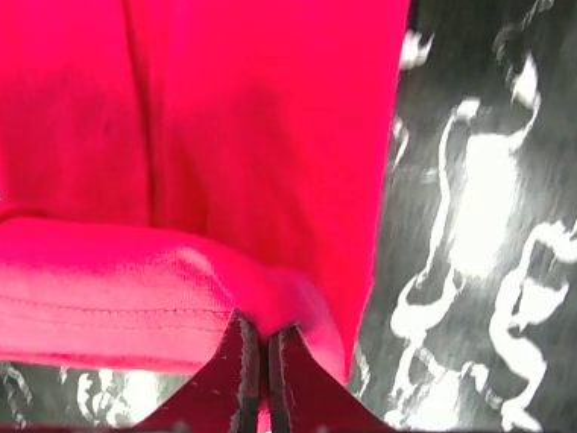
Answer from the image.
Pixel [383, 11] is how far from the camera? Answer in millimeters.

199mm

Find the distance between pixel [384, 245] and the camera. Answer in millimeters.

242mm

I'm trying to figure out if pixel [207, 214] or pixel [40, 372] is closer to the camera. Which?

pixel [207, 214]

What's the distance to pixel [304, 230] from the camera position? Answer in millimeters.

236mm

Pixel [383, 11] and pixel [40, 372]: distance? Answer in millimeters.

291mm

Along the viewing direction, how far away is pixel [240, 192]? Answer in millimeters.

235mm

depth from camera for pixel [547, 120]
Answer in millimeters.

203mm

